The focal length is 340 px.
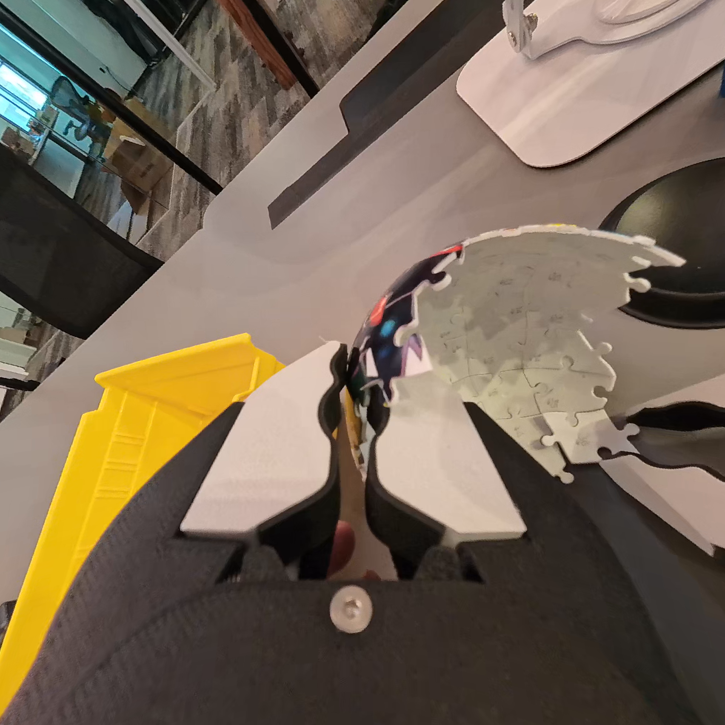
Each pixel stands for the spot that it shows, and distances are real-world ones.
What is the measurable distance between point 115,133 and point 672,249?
4.320 m

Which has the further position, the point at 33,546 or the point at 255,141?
the point at 255,141

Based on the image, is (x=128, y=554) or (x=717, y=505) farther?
(x=717, y=505)

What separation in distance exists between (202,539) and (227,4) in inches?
109.23

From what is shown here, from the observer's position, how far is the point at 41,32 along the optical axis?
3884 millimetres

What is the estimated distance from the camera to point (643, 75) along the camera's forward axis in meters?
0.217

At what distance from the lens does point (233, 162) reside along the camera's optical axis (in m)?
2.390

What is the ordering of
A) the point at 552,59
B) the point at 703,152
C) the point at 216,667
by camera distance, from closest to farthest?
the point at 216,667 → the point at 703,152 → the point at 552,59

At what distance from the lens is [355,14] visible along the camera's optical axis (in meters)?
2.060

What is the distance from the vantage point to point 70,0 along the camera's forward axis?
3.983 m

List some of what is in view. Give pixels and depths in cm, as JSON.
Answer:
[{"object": "yellow plastic bin", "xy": [91, 471], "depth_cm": 28.0}, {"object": "partly built puzzle ball", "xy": [515, 329], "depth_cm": 16.9}]

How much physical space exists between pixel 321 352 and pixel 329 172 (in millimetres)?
342

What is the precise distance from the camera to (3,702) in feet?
0.714

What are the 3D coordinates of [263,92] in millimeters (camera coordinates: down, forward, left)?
(-1944, 2513, 725)

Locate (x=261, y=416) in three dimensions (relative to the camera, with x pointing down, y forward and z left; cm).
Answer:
(1.4, 8.8, 2.6)

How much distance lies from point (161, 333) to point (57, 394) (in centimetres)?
42.1

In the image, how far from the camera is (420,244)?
0.904ft

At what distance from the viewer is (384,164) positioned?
0.336 metres
